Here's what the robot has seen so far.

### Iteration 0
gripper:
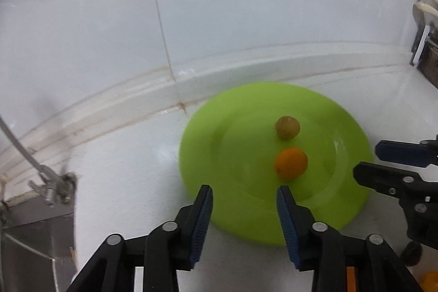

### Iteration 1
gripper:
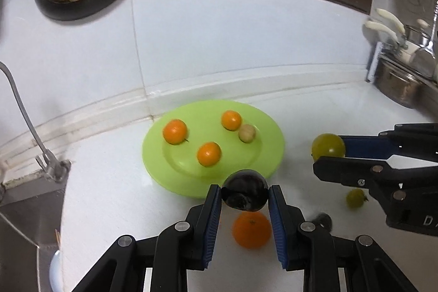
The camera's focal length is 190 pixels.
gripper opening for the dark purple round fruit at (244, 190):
2.9 cm
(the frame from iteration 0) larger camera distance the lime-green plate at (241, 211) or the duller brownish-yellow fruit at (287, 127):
the duller brownish-yellow fruit
